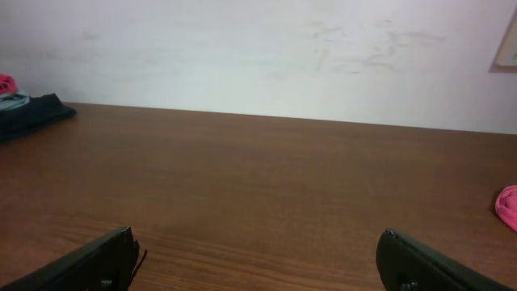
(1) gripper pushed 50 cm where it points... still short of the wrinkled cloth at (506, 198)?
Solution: No.
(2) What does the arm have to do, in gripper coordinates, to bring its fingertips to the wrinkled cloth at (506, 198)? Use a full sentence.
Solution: Move the gripper 34.3 cm to the right, 14.5 cm down and 22.6 cm forward.
